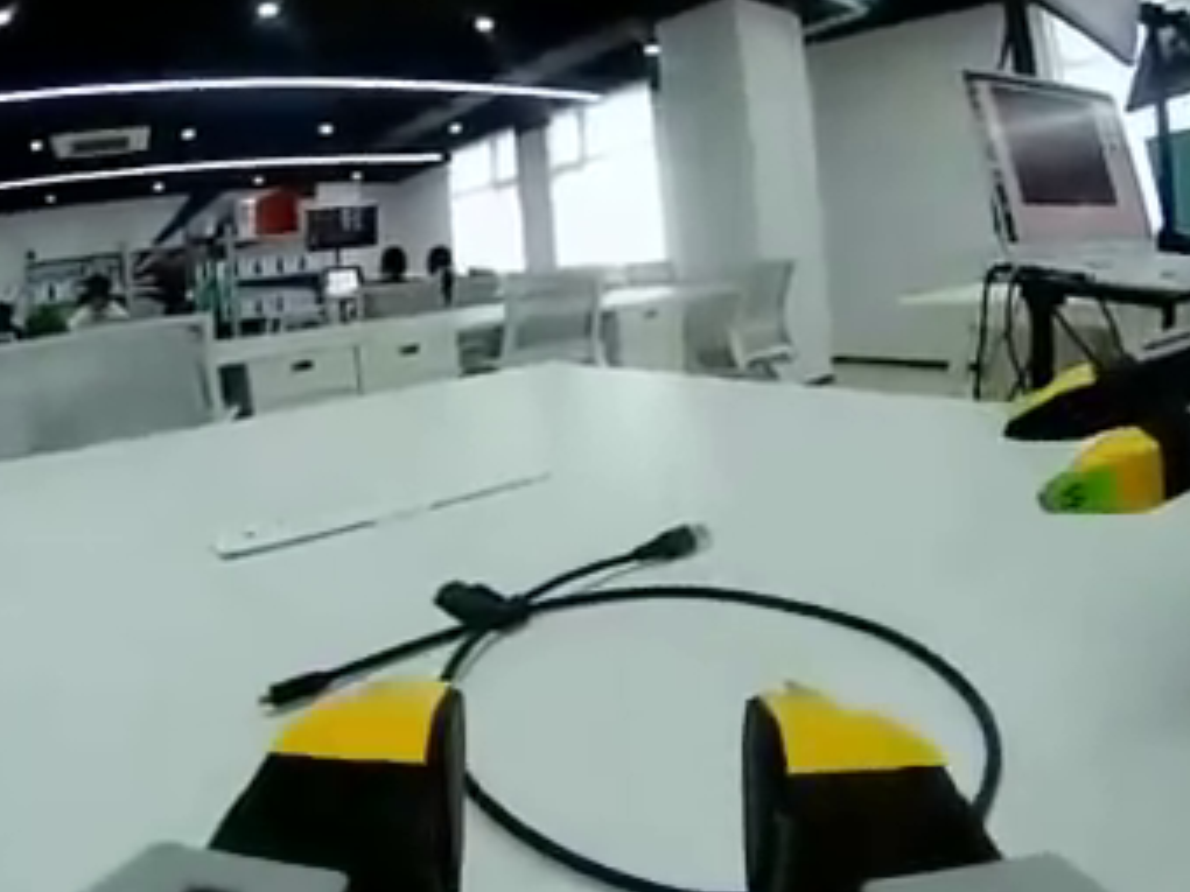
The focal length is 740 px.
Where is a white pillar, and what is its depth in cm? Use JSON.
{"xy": [733, 110], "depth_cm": 477.8}
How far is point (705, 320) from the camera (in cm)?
389.5
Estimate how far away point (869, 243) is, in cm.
585.0
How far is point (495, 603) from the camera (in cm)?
40.9
